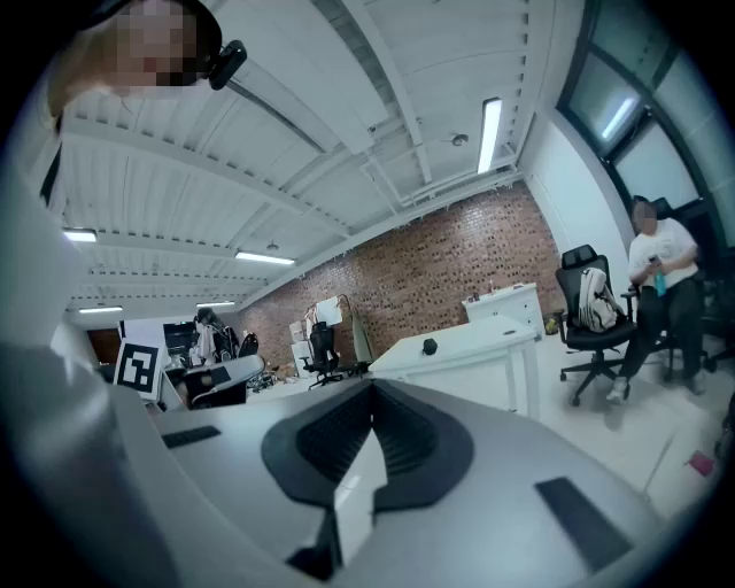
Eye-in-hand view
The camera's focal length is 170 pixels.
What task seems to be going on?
No clear task is visible; the gripper seems to be held up in an office-like room with nothing evidently grasped.
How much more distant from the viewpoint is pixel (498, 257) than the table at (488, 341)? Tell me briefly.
1.64 metres.
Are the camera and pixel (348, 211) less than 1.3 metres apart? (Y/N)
N
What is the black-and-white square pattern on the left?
It is a fiducial marker, like an ArUco tag.
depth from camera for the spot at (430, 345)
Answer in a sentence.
I'd say 0.82 metres.
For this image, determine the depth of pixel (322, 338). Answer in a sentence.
It's roughly 2.67 metres from the lens.
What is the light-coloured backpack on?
A black office chair.
